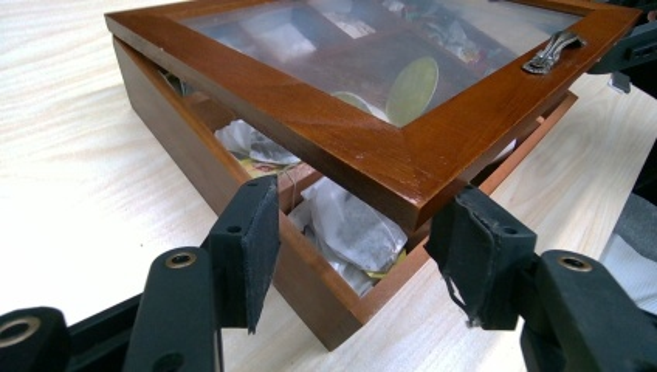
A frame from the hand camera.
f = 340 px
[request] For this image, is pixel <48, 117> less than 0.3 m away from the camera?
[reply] yes
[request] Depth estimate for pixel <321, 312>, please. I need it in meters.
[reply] 0.138 m
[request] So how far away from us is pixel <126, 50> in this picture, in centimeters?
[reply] 17.7 cm
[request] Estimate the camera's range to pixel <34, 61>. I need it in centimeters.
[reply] 22.2 cm
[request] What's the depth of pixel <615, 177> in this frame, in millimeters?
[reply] 294 mm
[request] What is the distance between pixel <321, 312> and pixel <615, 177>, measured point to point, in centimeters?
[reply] 30.7 cm
